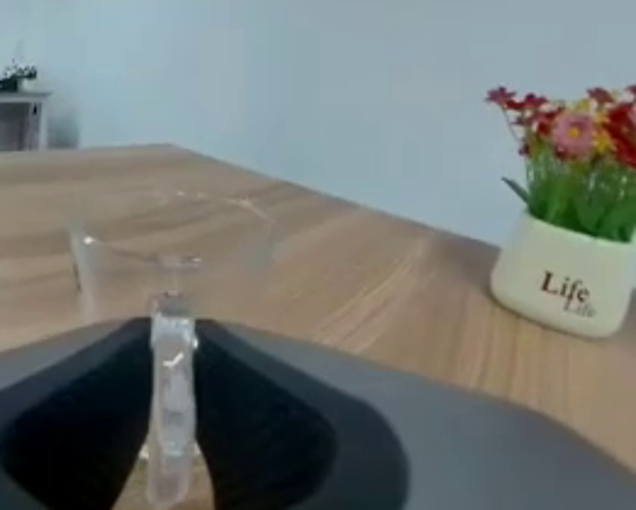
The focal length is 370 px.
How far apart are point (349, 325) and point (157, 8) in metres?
1.71

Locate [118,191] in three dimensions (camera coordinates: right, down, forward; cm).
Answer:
(-24.4, -7.0, 40.7)

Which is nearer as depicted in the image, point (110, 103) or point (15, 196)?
point (15, 196)

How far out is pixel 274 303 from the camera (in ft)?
0.93

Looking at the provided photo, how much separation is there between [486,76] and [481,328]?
76.2cm

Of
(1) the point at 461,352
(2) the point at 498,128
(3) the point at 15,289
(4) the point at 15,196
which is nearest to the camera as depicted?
(3) the point at 15,289

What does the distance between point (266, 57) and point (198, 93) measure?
0.38 meters

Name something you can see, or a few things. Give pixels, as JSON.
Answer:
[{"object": "cup", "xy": [174, 247]}]

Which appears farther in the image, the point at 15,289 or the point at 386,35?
the point at 386,35

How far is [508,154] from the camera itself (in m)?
0.89

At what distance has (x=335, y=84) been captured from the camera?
1041 mm

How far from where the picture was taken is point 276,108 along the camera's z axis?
117.0 centimetres

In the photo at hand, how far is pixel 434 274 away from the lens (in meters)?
0.39

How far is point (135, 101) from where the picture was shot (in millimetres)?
1560

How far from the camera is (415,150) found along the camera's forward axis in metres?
0.99

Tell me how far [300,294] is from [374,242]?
0.16 m

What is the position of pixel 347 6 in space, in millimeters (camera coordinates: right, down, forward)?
(132, -688, 934)

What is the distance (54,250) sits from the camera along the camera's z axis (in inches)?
10.13
